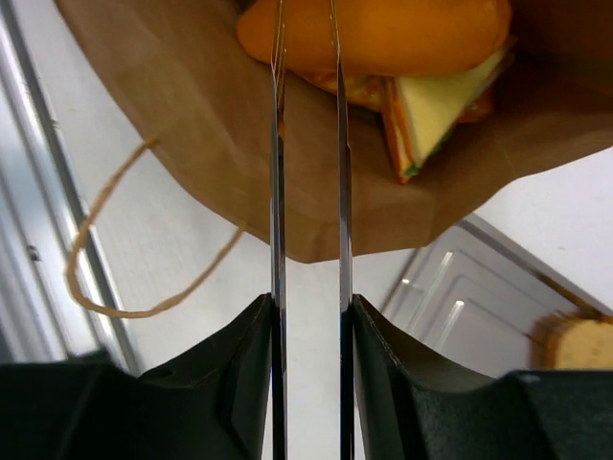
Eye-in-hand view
The tan loop handle: still ahead of the fingertips after they advance 170 millimetres in the direction they face?
No
Distance from the jaw tips to the bag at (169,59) along the approach axis? Roughly is fine. Answer in a sentence.
For the fingertips to be even with the bag, the arm must advance 151 millimetres.
hmm, the tan loop handle... left of my hand or right? Answer in a sentence.
To grasp the tan loop handle, the jaws have to slide left.
Please report the left/right offset of the bag from the gripper. Roughly is fine. Answer in a sentence.
With respect to the gripper tips, the lateral displacement of the bag is 89 millimetres left.
